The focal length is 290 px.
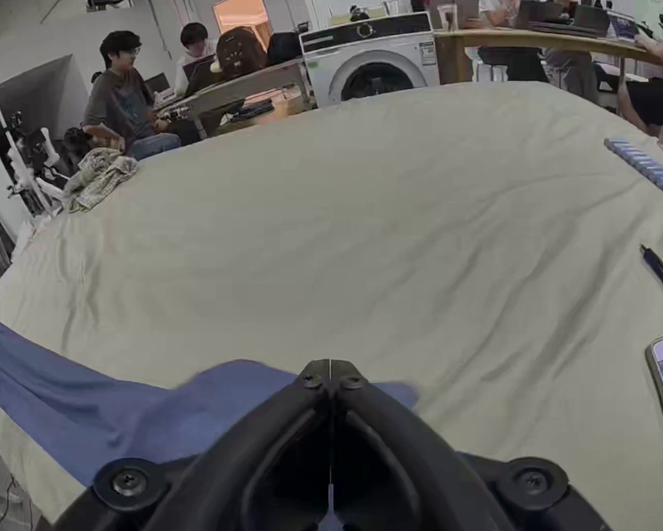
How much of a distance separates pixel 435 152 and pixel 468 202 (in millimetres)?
161

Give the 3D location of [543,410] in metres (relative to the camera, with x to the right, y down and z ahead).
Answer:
(0.143, 0.103, 0.150)

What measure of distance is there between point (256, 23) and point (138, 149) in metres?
5.155

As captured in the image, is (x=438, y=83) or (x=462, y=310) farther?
(x=438, y=83)

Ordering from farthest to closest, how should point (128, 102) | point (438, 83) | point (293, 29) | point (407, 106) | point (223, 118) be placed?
1. point (293, 29)
2. point (223, 118)
3. point (128, 102)
4. point (438, 83)
5. point (407, 106)

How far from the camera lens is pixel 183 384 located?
23.2 centimetres

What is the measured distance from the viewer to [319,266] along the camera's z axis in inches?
12.17

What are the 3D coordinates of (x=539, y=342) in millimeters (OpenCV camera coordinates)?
(160, 64, 184)

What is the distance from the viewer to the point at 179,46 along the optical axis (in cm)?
414.7

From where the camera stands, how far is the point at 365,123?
643mm

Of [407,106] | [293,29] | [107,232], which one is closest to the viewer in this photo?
[107,232]

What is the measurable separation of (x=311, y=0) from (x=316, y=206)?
21.465 feet

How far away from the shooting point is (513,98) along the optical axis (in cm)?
60.0

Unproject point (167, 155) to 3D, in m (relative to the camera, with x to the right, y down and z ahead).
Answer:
(-0.648, -0.417, 0.969)

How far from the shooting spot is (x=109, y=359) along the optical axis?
10.56 inches

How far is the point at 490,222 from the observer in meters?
0.290

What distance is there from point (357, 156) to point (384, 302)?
12.92 inches

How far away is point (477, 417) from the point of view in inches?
6.49

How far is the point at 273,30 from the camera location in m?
4.465

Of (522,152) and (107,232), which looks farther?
(107,232)

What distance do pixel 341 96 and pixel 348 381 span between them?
137.6 centimetres

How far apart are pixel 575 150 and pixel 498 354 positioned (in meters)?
0.417

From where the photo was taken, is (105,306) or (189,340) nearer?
(189,340)
